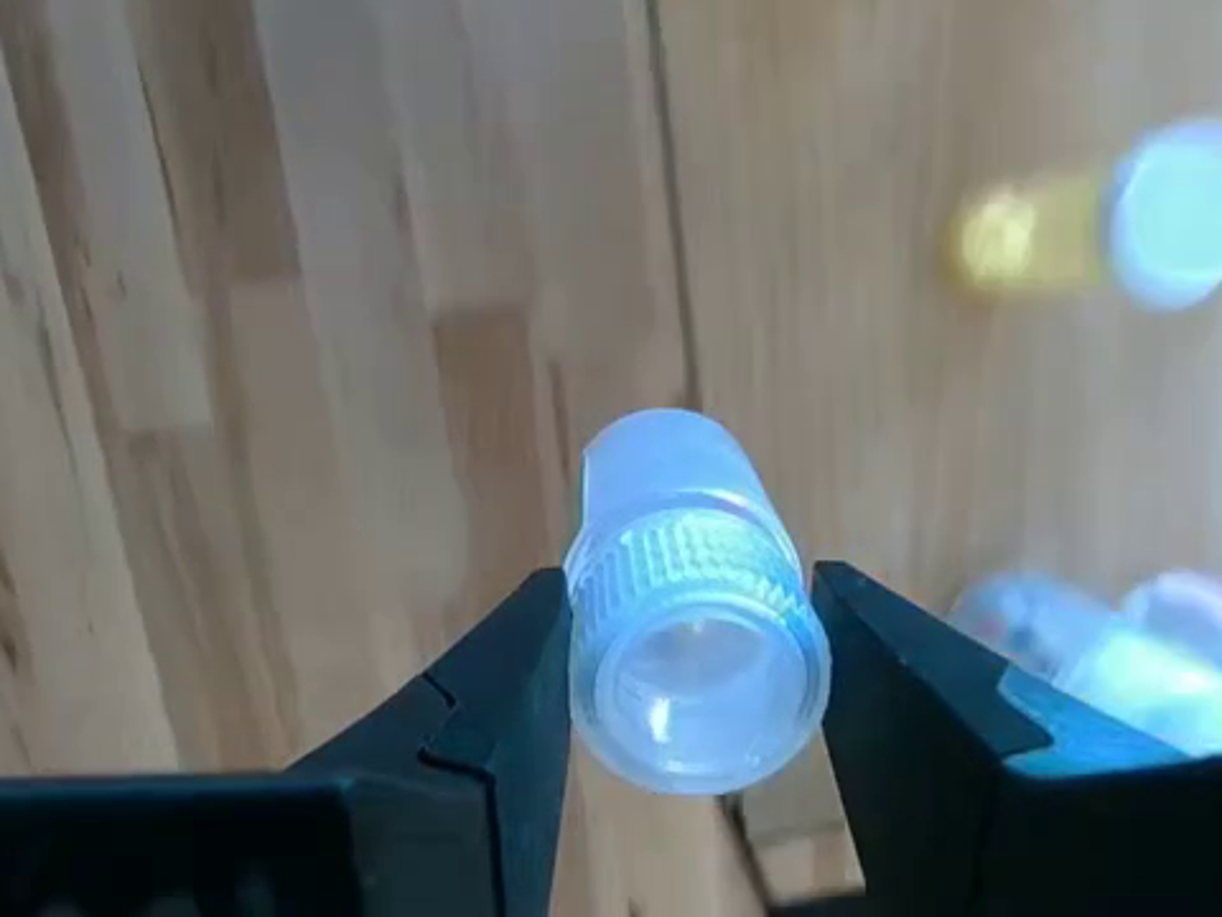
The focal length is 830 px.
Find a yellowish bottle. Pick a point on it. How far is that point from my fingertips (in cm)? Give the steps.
Where the fingertips would meet: pixel (696, 599), depth ≈ 10.9 cm
Yellowish bottle: pixel (1151, 225), depth ≈ 19.7 cm
Ahead = object depth - fingertip depth = 19.7 - 10.9 = 8.8 cm
Right of the fingertips ≈ 11.8 cm
Down from the fingertips ≈ -7.5 cm
Total distance = sqrt(ahead^2 + right^2 + down^2) = sqrt(8.8^2 + 11.8^2 + (-7.5)^2) = 16.5 cm
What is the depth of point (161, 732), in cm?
33.7
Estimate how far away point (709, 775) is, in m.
0.097
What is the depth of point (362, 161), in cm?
30.9
